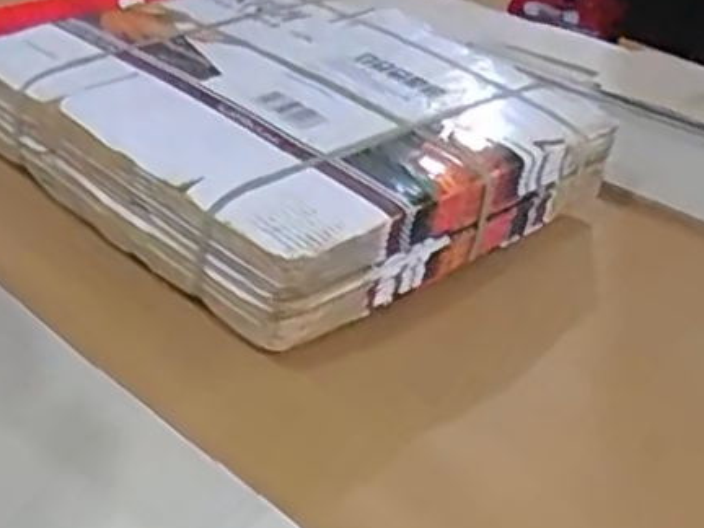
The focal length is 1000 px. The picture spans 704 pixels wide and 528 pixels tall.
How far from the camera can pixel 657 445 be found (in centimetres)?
75.7

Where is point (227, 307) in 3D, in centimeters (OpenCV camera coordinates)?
(-9.8, 3.4, 78.5)

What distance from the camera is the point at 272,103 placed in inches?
36.39

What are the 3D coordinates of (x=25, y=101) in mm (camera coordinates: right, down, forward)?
(-316, -157, 970)

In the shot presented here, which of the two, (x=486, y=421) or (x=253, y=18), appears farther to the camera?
(x=253, y=18)

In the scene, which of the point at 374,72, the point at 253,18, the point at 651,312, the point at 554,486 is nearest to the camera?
the point at 554,486

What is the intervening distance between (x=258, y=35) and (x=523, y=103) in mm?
310

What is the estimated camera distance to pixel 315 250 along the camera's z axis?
73.7cm

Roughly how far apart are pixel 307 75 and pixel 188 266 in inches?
10.95

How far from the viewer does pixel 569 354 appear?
2.802 ft

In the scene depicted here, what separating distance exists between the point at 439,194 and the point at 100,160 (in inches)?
11.97

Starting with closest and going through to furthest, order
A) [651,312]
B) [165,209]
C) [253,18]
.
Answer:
1. [165,209]
2. [651,312]
3. [253,18]

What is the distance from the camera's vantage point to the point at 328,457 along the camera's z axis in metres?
0.77

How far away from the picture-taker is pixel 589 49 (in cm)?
142.1

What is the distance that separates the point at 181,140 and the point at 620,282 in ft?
1.40

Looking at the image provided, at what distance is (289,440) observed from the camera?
77.8 cm

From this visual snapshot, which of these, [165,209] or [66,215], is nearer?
[165,209]

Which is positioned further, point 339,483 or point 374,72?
point 374,72

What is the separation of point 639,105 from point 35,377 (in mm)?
813

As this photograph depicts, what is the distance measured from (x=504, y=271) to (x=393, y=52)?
29.3 cm

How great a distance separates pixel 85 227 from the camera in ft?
3.13

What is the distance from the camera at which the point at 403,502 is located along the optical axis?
737 mm

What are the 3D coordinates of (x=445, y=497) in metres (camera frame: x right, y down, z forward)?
(0.069, 0.173, 0.737)
